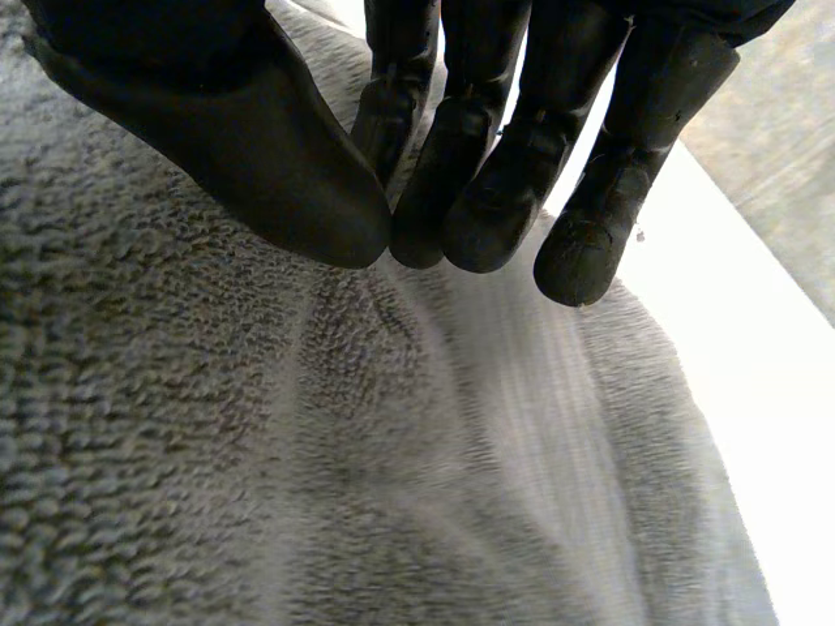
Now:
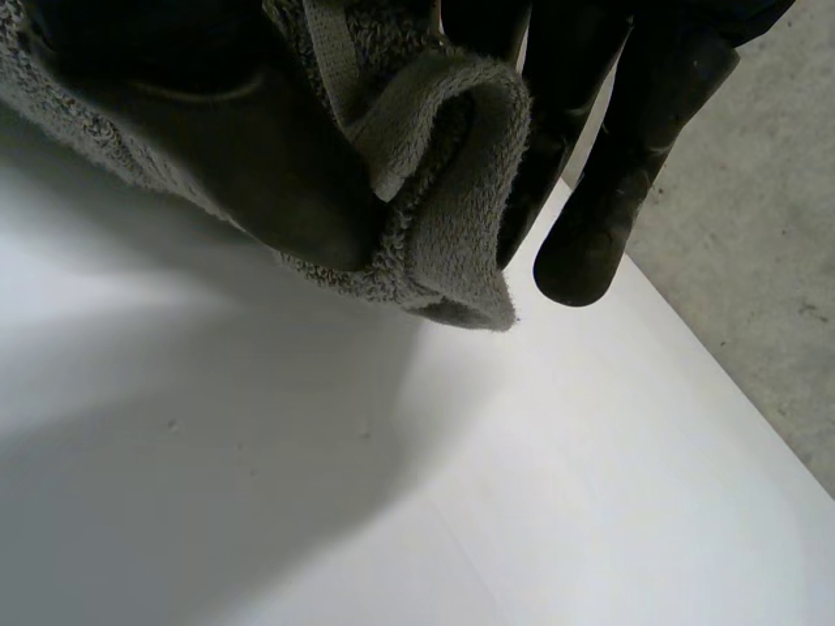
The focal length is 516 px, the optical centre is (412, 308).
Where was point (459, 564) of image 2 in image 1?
out of view
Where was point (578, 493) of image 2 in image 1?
out of view
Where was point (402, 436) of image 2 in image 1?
out of view
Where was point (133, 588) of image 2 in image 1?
out of view
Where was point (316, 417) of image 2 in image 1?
out of view
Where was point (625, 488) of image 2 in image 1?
out of view
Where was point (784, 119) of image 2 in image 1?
out of view
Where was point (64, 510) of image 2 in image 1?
out of view
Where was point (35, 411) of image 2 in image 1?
out of view
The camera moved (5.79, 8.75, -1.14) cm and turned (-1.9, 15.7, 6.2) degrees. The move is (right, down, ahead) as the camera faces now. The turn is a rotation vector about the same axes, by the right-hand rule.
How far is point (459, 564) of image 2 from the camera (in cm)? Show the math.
Match in image 1: out of view, so can't triangulate
Depth by eye ≈ 16.4 cm
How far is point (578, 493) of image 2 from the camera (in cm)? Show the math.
Match in image 1: out of view, so can't triangulate
Depth by eye ≈ 23.3 cm
